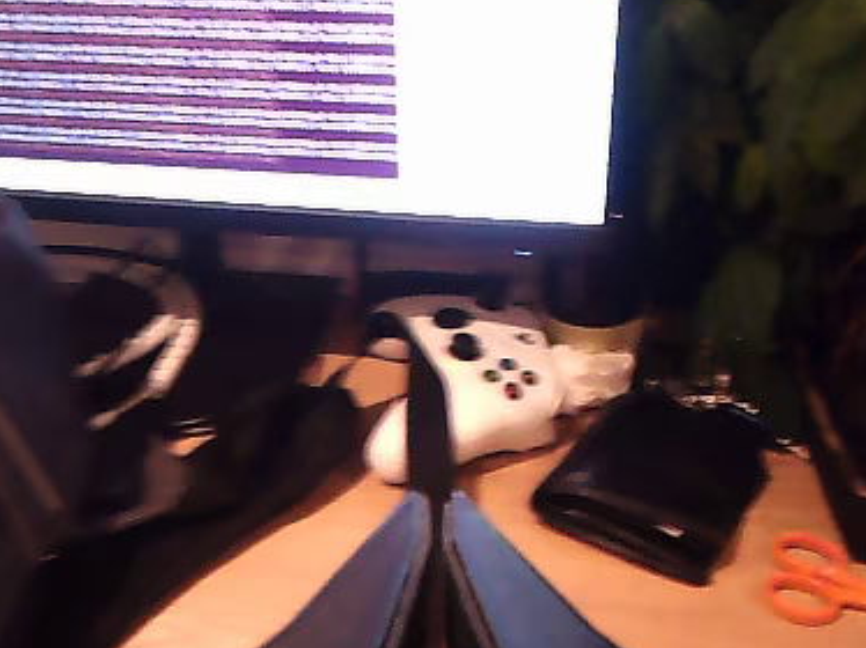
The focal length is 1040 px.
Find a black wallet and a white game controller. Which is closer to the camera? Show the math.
Black wallet: at (663, 475), depth ≈ 51.9 cm
White game controller: at (492, 357), depth ≈ 57.8 cm
Depths: 51.9 < 57.8
Answer: black wallet
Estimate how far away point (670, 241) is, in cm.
58.2
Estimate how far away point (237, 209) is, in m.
0.577
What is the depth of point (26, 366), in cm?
46.6
